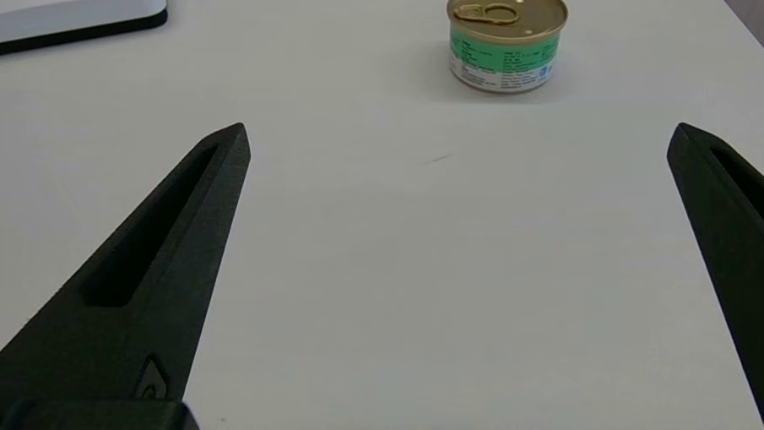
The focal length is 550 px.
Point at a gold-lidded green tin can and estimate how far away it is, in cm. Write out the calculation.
Location: (507, 35)
Opposite edges: (449, 38), (560, 38)
Span in the image = 560 - 449 = 111 px
Real span ~ 6.7 cm
Distance from the camera = focal length * real span / span in the image = 550 * 6.7 / 111 = 33.2 cm
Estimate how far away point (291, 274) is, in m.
0.258
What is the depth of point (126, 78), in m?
0.375
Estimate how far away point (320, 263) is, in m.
0.263
